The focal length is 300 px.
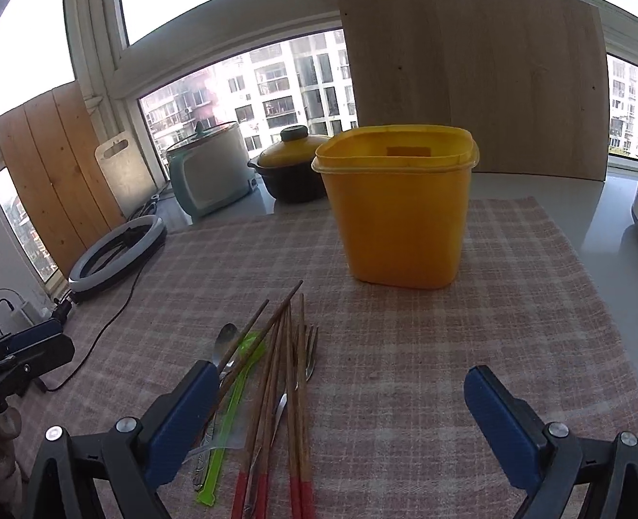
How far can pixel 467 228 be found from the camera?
1.176 feet

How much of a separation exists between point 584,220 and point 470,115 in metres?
0.27

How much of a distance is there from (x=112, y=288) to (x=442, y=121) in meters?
0.67

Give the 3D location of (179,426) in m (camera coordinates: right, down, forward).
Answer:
(-0.044, 0.050, 0.073)

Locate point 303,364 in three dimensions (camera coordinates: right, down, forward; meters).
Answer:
(-0.015, 0.092, 0.252)

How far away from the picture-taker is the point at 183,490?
167 mm

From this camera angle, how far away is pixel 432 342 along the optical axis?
23.9 centimetres

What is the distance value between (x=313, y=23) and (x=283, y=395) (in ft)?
2.09

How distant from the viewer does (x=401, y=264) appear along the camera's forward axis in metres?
0.28

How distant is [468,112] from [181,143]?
0.57m

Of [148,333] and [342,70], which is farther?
[342,70]

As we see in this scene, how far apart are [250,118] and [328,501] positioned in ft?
2.48

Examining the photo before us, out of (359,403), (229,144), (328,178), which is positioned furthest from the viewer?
(229,144)

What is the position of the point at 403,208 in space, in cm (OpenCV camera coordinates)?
(6.9, -4.2, 23.3)

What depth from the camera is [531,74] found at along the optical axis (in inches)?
14.45

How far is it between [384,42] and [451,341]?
1.628 ft

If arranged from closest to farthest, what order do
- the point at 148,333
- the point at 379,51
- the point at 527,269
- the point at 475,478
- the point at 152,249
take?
1. the point at 475,478
2. the point at 527,269
3. the point at 148,333
4. the point at 379,51
5. the point at 152,249

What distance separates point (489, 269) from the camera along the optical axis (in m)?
0.29

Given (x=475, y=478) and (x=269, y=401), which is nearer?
(x=475, y=478)

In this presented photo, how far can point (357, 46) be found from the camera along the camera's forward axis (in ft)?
1.43

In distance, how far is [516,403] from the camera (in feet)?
0.22

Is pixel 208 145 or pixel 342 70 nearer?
pixel 208 145

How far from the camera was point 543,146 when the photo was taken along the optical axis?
0.43 m
